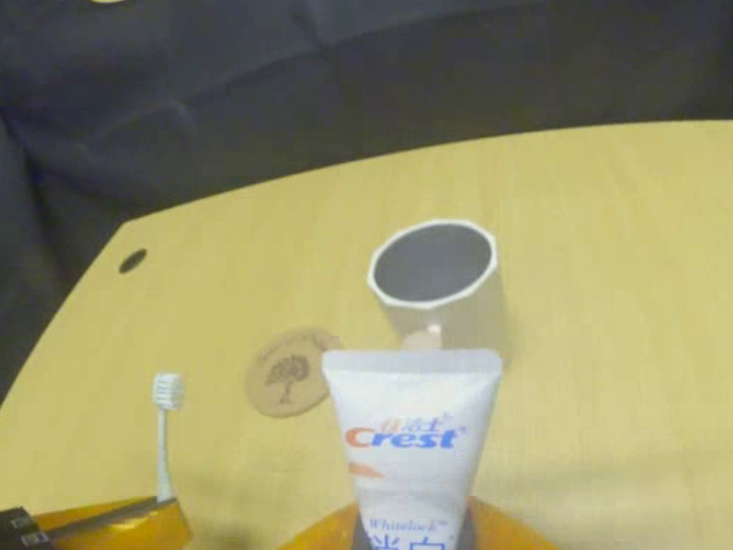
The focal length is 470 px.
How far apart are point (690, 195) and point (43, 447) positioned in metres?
0.755

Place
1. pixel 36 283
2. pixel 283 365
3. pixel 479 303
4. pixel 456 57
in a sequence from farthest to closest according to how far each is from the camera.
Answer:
pixel 36 283, pixel 456 57, pixel 283 365, pixel 479 303

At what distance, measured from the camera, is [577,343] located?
0.290 m

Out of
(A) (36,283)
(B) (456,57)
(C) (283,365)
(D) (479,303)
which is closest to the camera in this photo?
(D) (479,303)

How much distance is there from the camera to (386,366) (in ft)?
0.337

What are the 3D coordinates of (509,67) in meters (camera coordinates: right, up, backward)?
(0.185, 0.326, -0.544)

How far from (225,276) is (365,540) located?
17.40 inches

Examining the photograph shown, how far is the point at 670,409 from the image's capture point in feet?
0.737

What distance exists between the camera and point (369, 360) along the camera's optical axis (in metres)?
0.105

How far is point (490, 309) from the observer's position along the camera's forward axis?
25.5 cm

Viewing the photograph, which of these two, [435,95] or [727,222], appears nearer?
[727,222]

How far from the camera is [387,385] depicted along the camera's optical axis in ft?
0.328

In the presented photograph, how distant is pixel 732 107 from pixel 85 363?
956 millimetres

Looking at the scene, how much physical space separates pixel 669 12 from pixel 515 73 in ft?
0.823

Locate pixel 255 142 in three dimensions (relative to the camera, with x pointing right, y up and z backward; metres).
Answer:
(-0.190, 0.255, -0.727)

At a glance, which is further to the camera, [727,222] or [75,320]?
[75,320]

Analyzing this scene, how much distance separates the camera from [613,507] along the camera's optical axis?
7.64 inches

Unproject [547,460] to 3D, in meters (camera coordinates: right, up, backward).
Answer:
(0.106, -0.124, -0.234)

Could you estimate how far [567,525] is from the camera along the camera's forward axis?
19.7cm

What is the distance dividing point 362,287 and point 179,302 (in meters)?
0.231

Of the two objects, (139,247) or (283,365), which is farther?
(139,247)

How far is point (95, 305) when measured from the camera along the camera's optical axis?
0.586 metres
